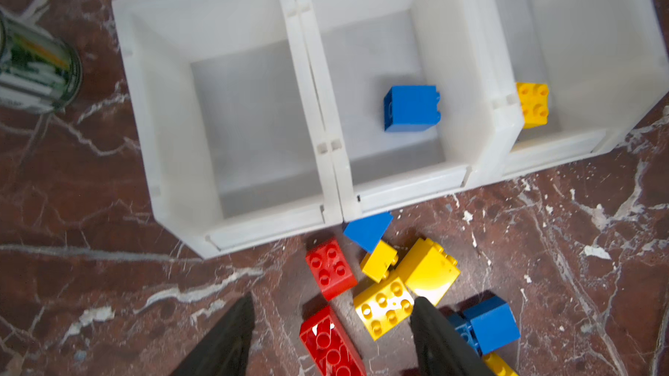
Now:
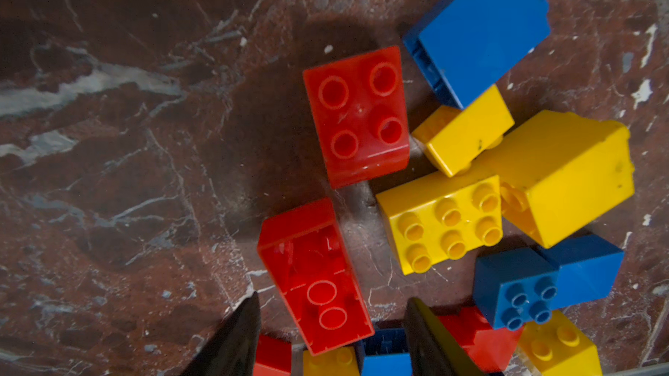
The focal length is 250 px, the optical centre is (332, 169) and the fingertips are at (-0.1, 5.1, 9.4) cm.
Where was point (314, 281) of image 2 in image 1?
[328, 350]
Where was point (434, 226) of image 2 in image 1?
[377, 308]
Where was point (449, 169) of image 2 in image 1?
[377, 279]
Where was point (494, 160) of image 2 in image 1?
[397, 270]
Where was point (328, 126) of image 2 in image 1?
[317, 275]
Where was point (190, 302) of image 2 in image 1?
out of view
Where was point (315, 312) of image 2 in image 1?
[332, 371]
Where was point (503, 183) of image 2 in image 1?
[401, 280]
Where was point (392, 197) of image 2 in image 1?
[358, 298]
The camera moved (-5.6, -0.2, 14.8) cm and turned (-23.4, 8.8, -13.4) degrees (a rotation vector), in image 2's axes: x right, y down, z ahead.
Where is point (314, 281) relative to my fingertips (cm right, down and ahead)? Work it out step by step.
Match in image 1: (328, 350)
Lens distortion: small, but non-square pixels can throw off triangulation
Depth by eye ≈ 10.4 cm
Right of the camera ≈ -0.7 cm
Down from the camera ≈ 4.4 cm
Offset = (right, down, depth) − fingertips = (-0.7, 4.4, 10.4) − (-0.1, 5.1, 9.4) = (-0.6, -0.7, 1.0) cm
If I closed now, would that point be between the fingertips? maybe
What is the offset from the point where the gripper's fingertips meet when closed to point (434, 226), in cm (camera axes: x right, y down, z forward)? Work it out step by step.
Match in image 1: (377, 308)
Lens distortion: small
With the camera's turn undone = (377, 308) rotated by (23.4, -8.8, 13.4) degrees = (317, 195)
Shift in x = 317 − 434 = -117 px
Pixels from centre = 317 − 332 = -15 px
Depth = (focal length × move right − pixels from centre × move ahead) / shift = (250 × (-5.6) − (-15) × 14.8) / (-117) = (-1400 − (-222)) / (-117) = -1178 / (-117) = 10.1 cm
Right of the camera ≈ 4.1 cm
Down from the camera ≈ 2.1 cm
Offset = (right, down, depth) − fingertips = (4.1, 2.1, 10.1) − (-0.1, 5.1, 9.4) = (4.2, -3.0, 0.7) cm
If I closed now, would that point be between the fingertips? no
